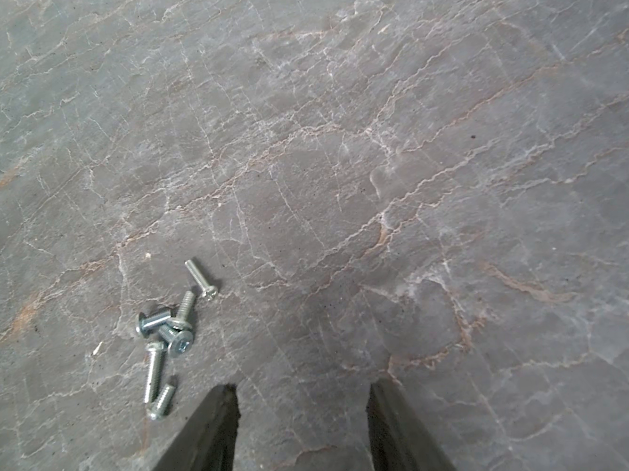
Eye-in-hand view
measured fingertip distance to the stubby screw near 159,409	7.6 centimeters
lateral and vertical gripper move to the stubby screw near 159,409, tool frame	left by 6.2 centimeters and down by 3.7 centimeters
